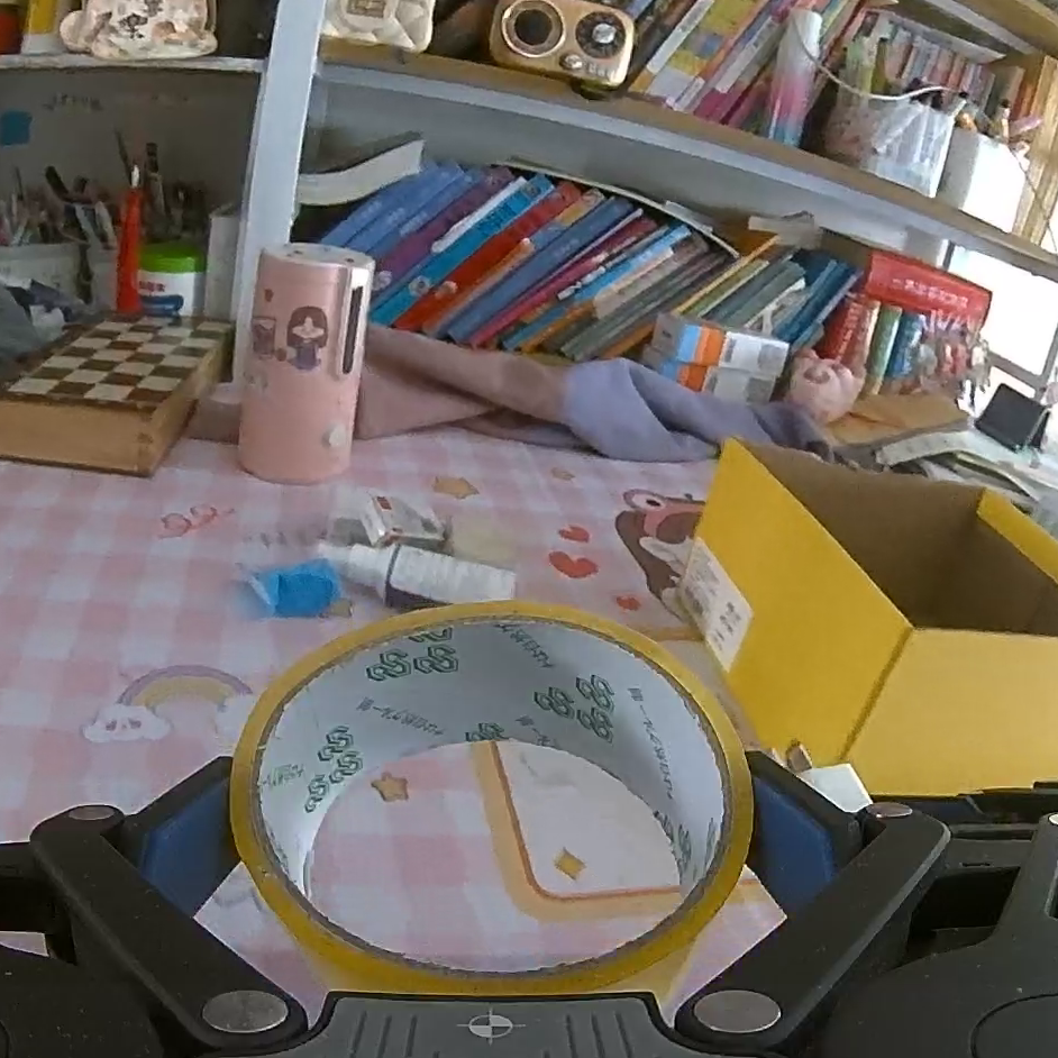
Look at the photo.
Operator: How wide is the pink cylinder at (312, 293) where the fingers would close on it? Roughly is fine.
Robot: about 0.08 meters
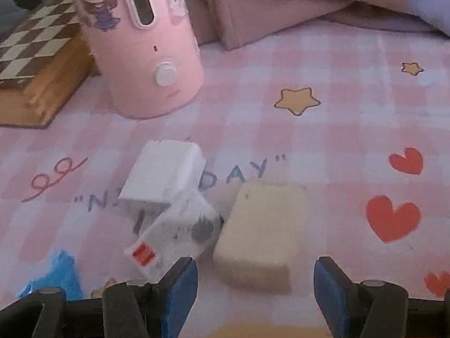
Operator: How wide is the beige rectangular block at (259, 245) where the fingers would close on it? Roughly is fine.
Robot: about 0.04 meters
